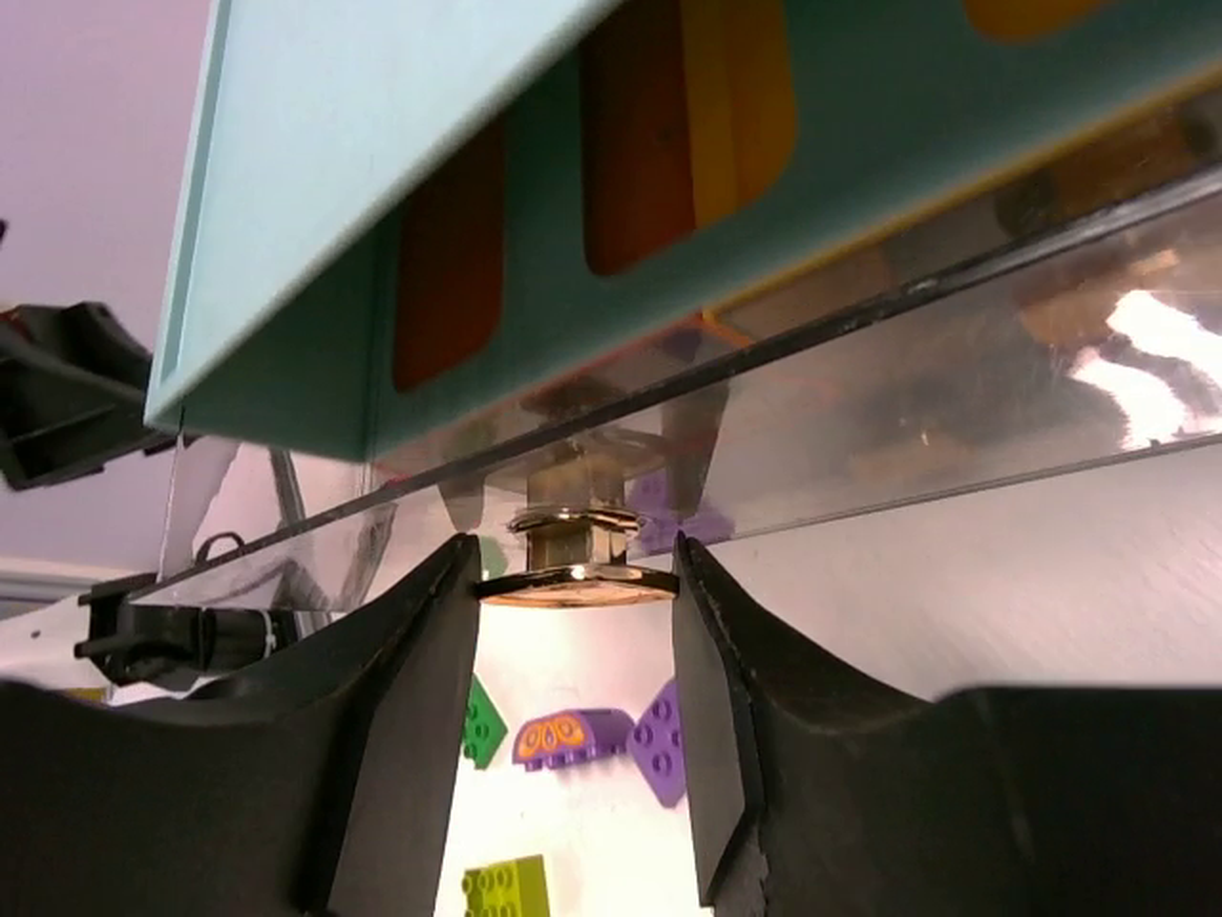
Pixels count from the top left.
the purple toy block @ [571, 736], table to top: 31 mm
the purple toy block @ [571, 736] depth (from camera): 361 mm
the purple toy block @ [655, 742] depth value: 338 mm
